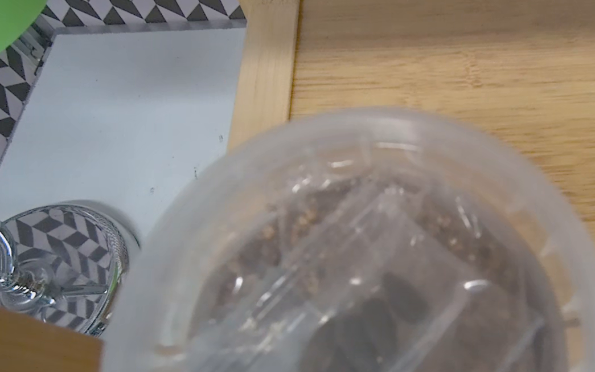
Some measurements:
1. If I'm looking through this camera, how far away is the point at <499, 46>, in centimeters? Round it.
It's roughly 17 cm from the lens.
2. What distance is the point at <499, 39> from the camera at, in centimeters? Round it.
I'd say 17 cm.
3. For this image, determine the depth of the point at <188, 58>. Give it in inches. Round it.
Roughly 20 in from the viewpoint.
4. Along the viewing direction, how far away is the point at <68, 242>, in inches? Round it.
Roughly 15 in.
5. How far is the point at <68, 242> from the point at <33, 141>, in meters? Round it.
Around 0.15 m, point to point.
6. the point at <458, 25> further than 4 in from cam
Yes
